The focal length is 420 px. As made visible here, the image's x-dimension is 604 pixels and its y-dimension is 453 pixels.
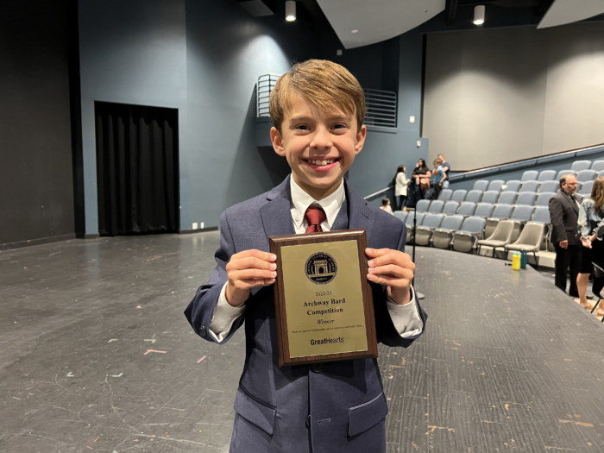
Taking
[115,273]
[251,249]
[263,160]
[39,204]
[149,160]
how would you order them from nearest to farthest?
[251,249] → [115,273] → [39,204] → [149,160] → [263,160]

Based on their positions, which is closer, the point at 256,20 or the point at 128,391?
the point at 128,391

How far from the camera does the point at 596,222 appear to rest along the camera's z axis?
4.11m

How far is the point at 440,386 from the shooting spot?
2238mm

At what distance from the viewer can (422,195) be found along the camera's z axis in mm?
9625

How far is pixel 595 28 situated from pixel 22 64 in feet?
39.7

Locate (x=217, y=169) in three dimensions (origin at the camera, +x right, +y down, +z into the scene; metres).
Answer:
(-1.75, -1.18, 8.78)

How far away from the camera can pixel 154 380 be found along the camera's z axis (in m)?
2.28

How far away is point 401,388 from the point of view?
7.30 feet

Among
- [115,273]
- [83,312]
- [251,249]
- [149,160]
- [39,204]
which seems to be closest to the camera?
[251,249]

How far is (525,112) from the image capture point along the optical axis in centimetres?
1090

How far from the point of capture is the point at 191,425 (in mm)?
1875

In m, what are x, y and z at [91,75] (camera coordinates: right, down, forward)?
(-3.52, -2.53, 7.08)

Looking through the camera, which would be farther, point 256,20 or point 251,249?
point 256,20

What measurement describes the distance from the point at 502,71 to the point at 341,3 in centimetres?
544

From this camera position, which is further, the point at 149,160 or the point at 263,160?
the point at 263,160

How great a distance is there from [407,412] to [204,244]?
5.40 m

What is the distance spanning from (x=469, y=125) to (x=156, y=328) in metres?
10.4

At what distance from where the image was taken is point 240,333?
3.07 meters

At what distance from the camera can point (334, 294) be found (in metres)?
0.79

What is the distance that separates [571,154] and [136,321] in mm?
9254

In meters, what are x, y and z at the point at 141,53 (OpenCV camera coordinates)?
(-2.81, -3.03, 7.41)

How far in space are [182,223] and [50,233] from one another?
2.23 m
